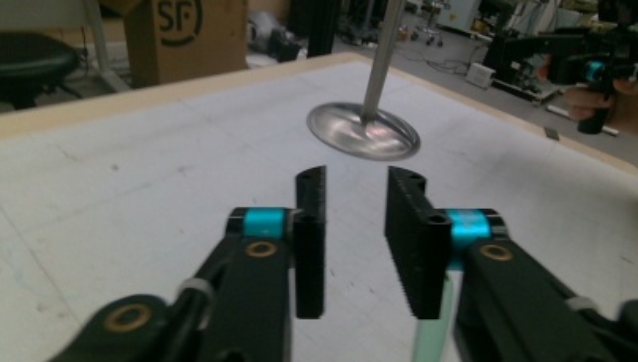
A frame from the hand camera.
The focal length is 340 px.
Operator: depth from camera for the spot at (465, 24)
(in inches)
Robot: Approximately 180.2 inches.
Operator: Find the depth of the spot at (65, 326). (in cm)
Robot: Estimated at 19.0 centimetres.
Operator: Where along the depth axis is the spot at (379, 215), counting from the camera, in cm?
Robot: The spot at (379, 215) sits about 31.1 centimetres away.
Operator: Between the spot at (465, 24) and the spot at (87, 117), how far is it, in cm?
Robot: approx 518.6 centimetres
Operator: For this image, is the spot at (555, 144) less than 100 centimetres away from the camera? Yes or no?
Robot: yes
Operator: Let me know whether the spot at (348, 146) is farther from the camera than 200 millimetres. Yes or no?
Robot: yes
